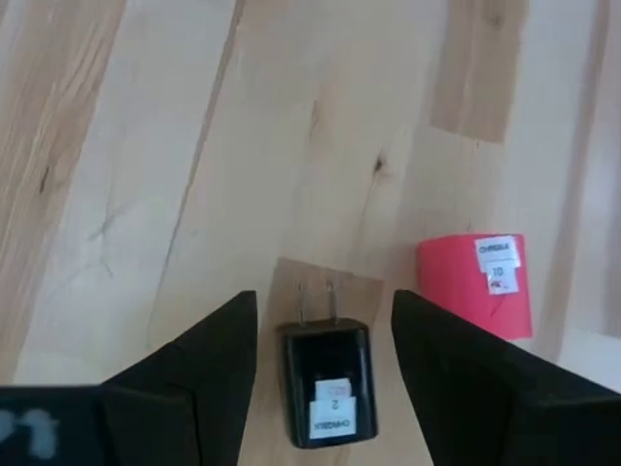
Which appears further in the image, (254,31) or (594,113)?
(594,113)

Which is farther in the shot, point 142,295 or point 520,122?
point 520,122

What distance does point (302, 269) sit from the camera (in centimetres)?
17.6

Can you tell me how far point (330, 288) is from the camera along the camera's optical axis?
0.177 metres

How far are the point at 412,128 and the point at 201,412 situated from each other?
163mm

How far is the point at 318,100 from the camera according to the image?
18.5cm

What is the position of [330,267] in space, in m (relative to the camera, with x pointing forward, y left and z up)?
(0.178, -0.008, -0.015)

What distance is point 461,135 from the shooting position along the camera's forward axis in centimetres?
19.6

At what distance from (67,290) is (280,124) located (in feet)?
0.358

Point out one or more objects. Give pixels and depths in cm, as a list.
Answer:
- pink charger (476, 281): 15.4 cm
- black charger (326, 382): 14.1 cm

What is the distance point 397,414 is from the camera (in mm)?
177

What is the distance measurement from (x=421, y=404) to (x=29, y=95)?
0.592 ft

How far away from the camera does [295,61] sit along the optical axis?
18.5 centimetres

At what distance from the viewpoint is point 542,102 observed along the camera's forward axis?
206 millimetres

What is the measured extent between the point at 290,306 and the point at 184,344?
0.334 feet

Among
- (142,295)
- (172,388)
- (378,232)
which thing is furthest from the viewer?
(378,232)

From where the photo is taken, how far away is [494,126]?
0.200m

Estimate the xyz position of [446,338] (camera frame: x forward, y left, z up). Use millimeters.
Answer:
(78, -25, -19)
